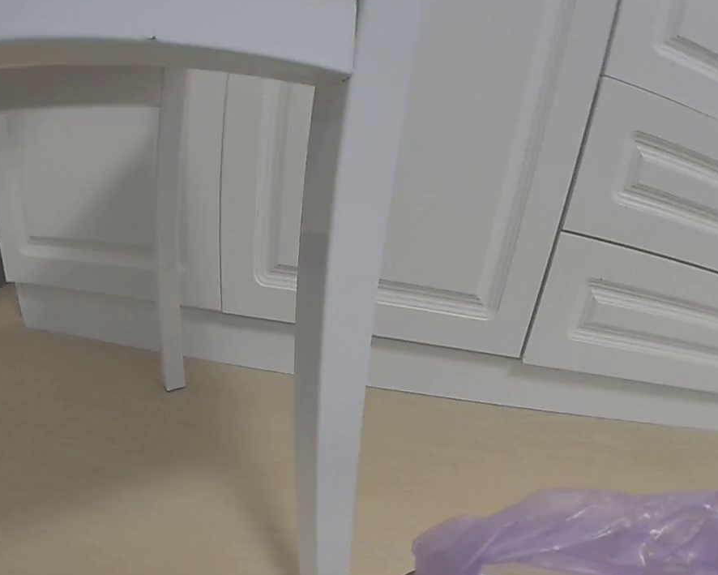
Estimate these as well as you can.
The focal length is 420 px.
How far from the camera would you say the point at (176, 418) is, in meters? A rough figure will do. Approximately 0.48 m.
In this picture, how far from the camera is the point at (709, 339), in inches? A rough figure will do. That's 18 in.
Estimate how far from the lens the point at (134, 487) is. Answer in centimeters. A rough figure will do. Around 37 cm.
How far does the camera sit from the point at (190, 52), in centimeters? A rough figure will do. Approximately 11 cm.
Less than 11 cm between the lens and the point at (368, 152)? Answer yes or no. no
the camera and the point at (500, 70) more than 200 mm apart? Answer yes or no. yes
